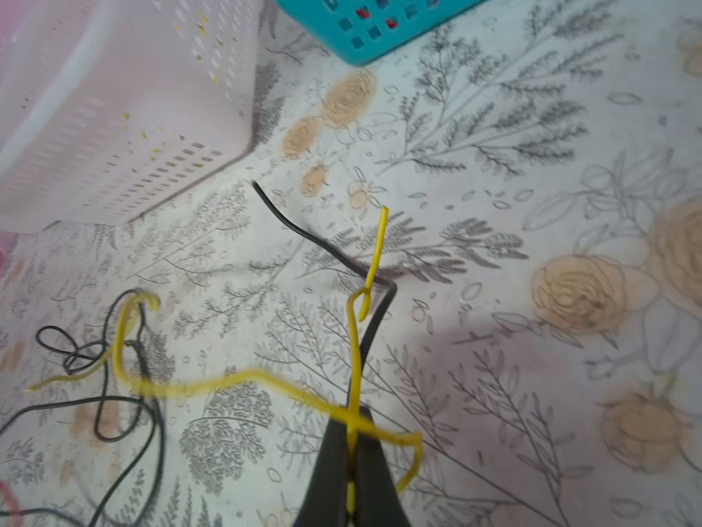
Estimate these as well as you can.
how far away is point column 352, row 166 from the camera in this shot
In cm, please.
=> Roughly 16.9 cm.
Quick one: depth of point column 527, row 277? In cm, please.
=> 11.1 cm, roughly.
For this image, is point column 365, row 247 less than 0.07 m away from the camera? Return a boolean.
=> false
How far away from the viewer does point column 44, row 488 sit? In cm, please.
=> Maybe 25.0 cm.
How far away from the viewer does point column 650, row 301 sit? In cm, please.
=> Roughly 9.2 cm from the viewpoint.
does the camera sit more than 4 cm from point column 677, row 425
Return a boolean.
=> true
